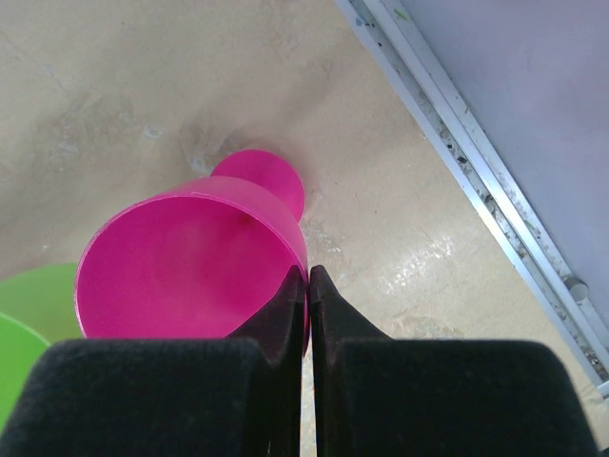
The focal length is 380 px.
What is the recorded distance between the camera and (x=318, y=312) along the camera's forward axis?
0.318 ft

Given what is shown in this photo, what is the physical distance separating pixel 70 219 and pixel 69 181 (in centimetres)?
3.3

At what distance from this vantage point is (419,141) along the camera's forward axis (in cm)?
28.7

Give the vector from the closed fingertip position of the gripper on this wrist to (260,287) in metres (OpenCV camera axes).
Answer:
(-0.024, 0.011, 0.038)

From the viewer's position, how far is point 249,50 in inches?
10.75

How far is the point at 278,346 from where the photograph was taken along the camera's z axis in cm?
7.4

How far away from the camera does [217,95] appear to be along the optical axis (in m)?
0.282

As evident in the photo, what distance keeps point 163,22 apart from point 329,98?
133mm

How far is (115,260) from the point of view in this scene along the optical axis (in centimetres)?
14.4

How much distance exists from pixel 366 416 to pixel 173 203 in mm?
150

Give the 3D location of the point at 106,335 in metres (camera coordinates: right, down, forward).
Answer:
(-0.077, 0.038, 0.139)

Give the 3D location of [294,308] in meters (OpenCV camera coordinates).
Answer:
(-0.004, 0.020, 0.100)

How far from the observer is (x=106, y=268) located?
5.53 inches

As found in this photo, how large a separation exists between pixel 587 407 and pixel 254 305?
1.175ft

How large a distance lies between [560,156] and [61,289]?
12.11 inches

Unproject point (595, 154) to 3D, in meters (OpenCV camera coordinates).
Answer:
(0.167, -0.046, 0.217)

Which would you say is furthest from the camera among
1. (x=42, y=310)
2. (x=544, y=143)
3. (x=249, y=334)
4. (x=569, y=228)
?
(x=569, y=228)

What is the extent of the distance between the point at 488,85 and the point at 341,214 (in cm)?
14.3

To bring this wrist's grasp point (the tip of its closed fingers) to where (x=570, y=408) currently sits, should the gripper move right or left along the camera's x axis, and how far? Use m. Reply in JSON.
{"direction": "right", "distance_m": 0.023}

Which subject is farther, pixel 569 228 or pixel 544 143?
pixel 569 228

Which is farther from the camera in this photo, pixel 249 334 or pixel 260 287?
pixel 260 287

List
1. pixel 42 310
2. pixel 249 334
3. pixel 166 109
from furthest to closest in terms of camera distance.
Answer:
pixel 166 109, pixel 42 310, pixel 249 334

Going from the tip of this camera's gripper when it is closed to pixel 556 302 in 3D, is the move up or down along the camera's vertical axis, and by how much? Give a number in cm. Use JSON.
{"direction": "down", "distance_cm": 4.7}

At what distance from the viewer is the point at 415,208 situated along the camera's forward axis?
302 mm

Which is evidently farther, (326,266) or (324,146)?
(326,266)

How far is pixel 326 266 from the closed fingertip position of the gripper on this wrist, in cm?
16.9

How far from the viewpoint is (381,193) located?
29.9 cm
